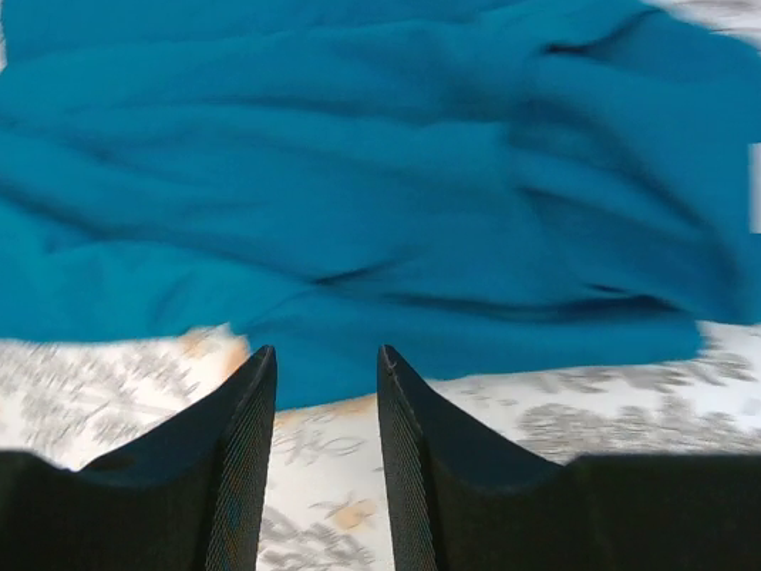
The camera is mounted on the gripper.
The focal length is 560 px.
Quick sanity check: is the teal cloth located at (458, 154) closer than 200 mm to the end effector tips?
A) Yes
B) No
A
